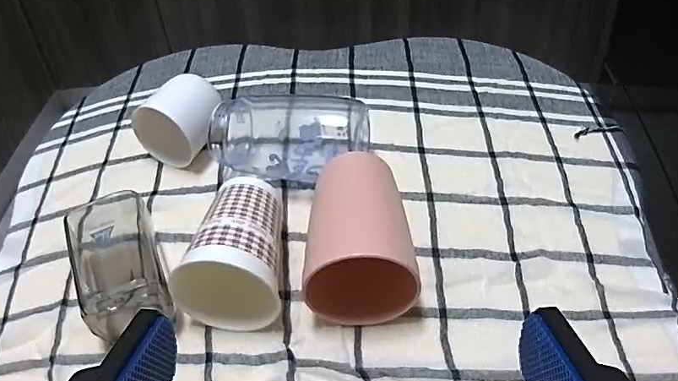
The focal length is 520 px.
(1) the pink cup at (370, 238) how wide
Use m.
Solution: About 0.064 m.
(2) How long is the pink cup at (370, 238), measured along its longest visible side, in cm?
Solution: It's about 12.0 cm long.
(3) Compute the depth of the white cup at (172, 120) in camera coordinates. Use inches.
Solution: 16.2 in or so.
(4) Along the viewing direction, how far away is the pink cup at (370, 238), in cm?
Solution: Approximately 30.6 cm.
